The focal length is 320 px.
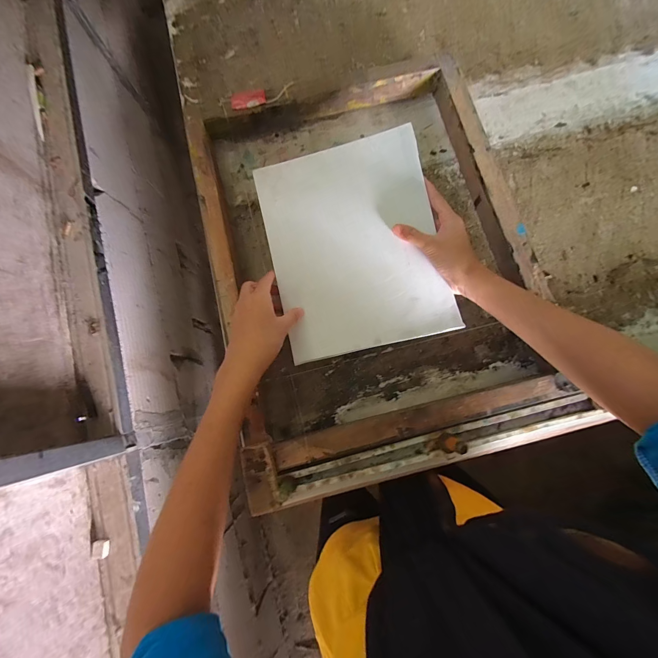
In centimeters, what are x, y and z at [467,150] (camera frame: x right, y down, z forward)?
(19.3, -24.9, 44.4)

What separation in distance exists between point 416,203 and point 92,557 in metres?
0.764

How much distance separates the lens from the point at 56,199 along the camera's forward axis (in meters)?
0.689

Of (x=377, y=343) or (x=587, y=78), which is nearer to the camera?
(x=377, y=343)

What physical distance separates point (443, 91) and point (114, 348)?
2.420 feet

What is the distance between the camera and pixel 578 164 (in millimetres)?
482

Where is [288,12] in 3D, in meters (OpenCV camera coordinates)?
(-0.069, -0.543, 0.547)

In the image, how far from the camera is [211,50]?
534 mm

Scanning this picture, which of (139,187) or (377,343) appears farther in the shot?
(139,187)

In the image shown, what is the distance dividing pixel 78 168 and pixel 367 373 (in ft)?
2.597

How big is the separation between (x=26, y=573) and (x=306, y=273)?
0.566 m

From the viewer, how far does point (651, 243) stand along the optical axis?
457 millimetres

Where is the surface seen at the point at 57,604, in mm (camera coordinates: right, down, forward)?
(-401, 406, 470)

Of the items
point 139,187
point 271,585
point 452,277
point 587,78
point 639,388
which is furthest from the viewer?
point 271,585

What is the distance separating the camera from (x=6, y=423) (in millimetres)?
473

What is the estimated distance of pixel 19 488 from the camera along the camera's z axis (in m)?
0.466

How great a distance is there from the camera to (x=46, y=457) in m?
0.439

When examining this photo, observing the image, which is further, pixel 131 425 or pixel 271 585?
pixel 271 585

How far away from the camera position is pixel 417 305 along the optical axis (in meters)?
0.391

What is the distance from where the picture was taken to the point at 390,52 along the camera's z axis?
1.727 ft

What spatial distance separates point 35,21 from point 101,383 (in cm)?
91.0

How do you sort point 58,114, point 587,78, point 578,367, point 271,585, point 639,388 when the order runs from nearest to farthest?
point 639,388
point 578,367
point 587,78
point 58,114
point 271,585

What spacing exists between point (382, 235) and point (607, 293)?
32.8cm
